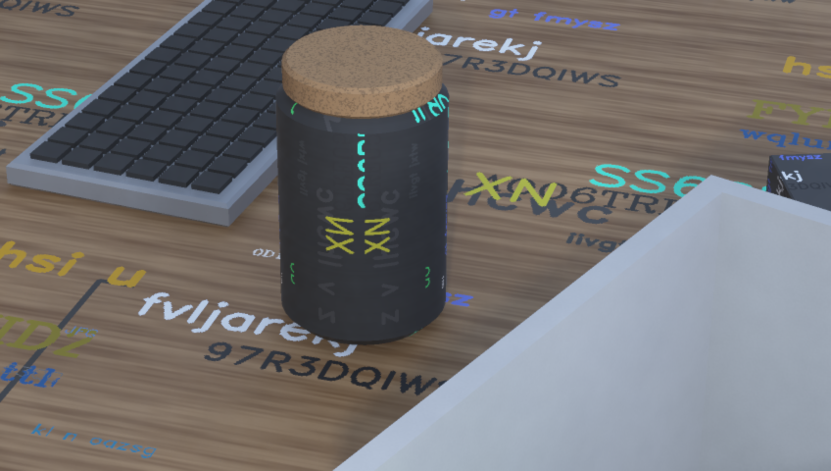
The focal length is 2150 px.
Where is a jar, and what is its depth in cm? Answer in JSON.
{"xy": [363, 183], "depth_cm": 96.3}
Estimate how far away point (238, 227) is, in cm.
111.1
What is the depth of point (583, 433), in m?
0.744
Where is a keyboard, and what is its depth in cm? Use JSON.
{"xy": [193, 111], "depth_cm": 119.1}
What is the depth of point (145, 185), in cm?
112.0
